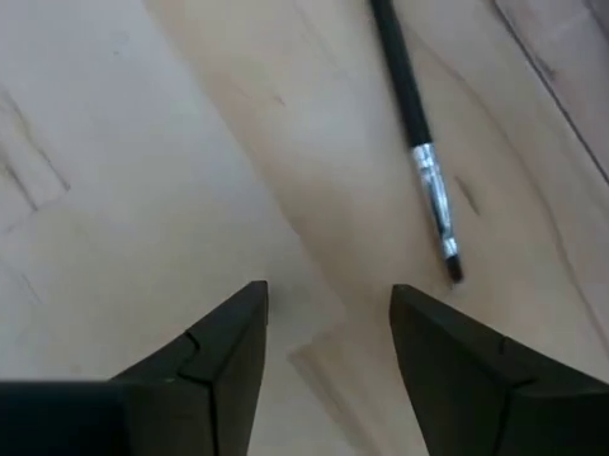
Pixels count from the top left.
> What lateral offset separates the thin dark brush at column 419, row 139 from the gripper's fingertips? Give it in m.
right: 0.025 meters
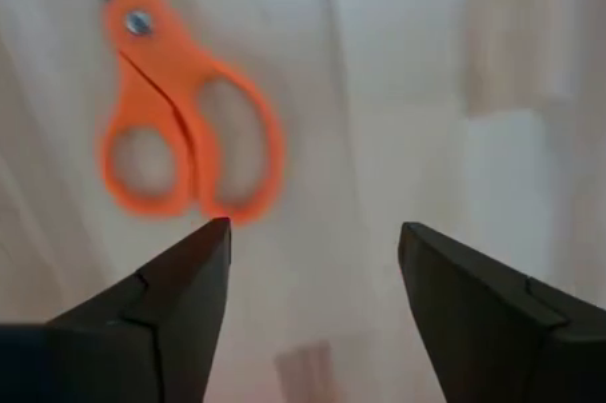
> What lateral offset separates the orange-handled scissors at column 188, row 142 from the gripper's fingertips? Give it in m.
left: 0.037 meters
